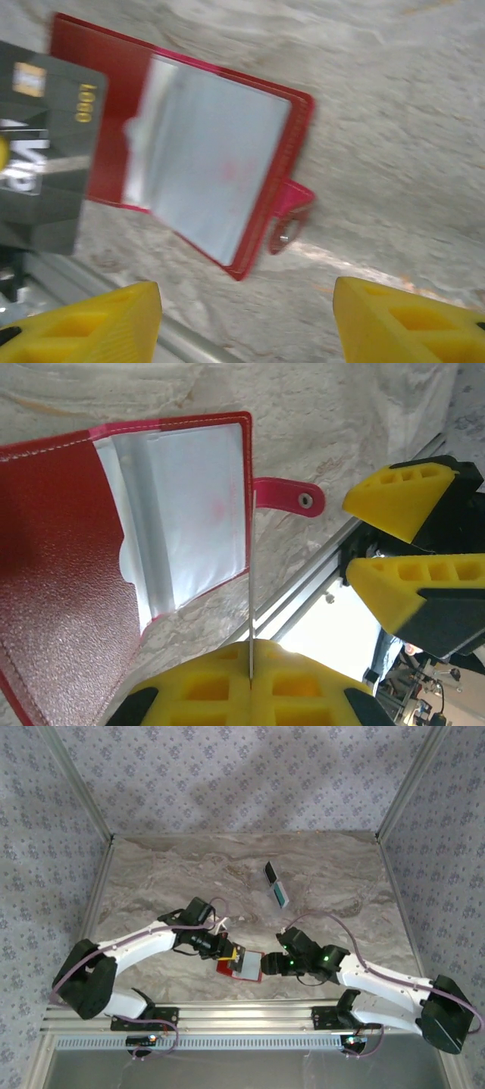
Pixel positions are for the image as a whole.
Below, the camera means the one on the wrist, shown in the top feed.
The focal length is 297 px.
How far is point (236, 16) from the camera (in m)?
0.156
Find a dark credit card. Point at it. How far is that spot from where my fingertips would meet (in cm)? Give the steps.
Where the fingertips would meet: at (246, 293), depth ≈ 9.3 cm
Dark credit card: at (49, 174), depth ≈ 12.6 cm
Forward = object depth - fingertip depth = 12.6 - 9.3 = 3.3 cm
Right of the fingertips ≈ -8.4 cm
Down from the fingertips ≈ -3.9 cm
Straight-line distance = √(forward² + right² + down²) = √(3.3² + (-8.4)² + (-3.9)²) = 9.8 cm
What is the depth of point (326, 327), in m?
0.148
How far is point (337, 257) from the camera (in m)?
0.142
